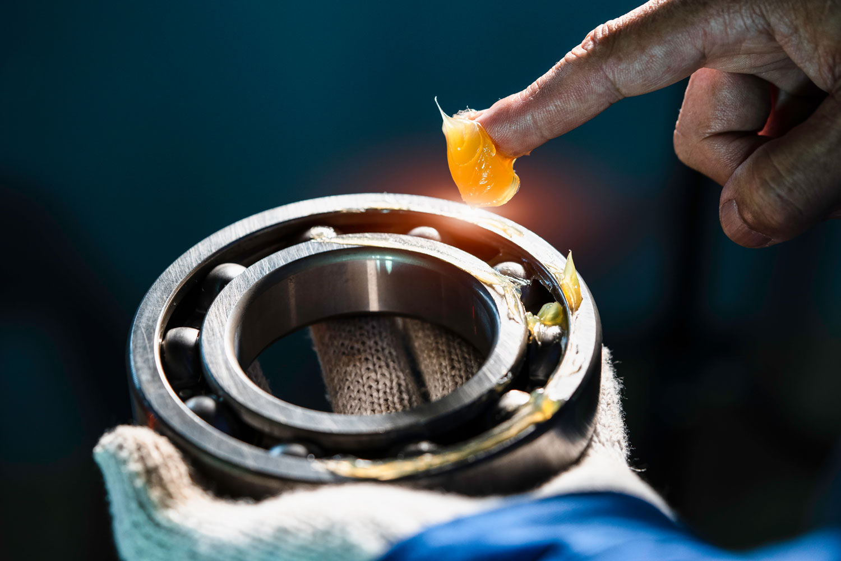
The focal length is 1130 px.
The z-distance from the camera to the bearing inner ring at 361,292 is 32 cm.
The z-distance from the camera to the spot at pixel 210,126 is 45 cm.
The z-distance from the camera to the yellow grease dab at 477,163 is 32 cm.
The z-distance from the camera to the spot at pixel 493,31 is 46 cm.
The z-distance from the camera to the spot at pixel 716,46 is 31 cm.
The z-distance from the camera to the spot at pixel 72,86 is 43 cm.
